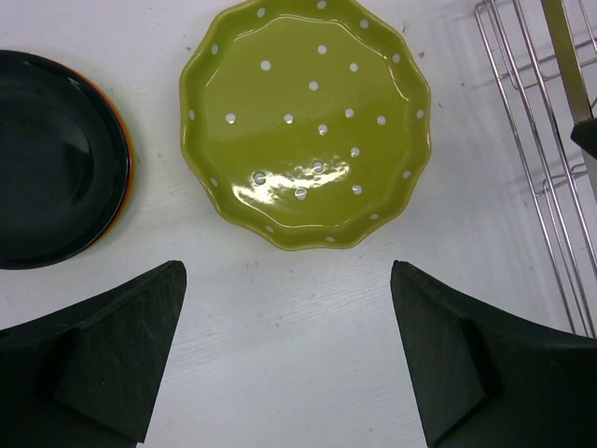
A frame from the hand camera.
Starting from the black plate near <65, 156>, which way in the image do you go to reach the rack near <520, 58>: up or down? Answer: up
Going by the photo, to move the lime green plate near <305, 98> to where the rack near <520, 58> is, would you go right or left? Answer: right
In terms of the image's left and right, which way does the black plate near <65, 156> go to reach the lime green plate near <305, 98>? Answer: right
